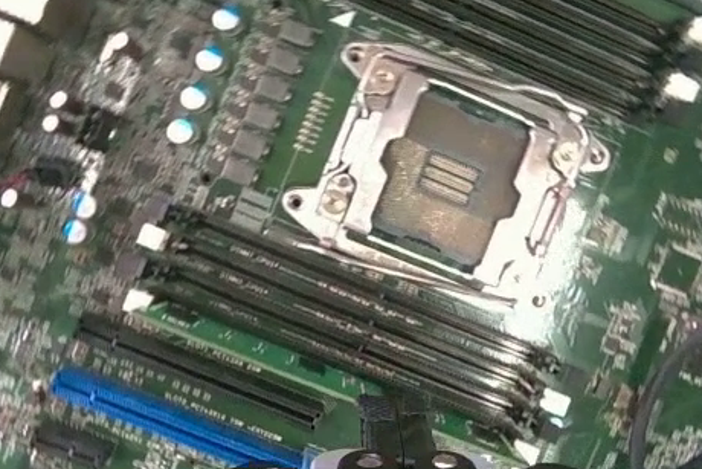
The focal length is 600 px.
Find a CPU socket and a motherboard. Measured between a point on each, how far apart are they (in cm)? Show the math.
CPU socket: at (454, 168), depth ≈ 21.3 cm
Motherboard: at (348, 145), depth ≈ 20.9 cm
Difference in the image plane ≈ 3.8 cm
Depth difference = 21.3 − 20.9 = 0.4 cm
Total distance = √(difference in the image plane² + depth difference²) = √(3.8² + 0.4²) = 3.8 cm
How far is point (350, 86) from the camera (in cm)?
21.3
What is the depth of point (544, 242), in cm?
21.3
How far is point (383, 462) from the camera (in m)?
0.11
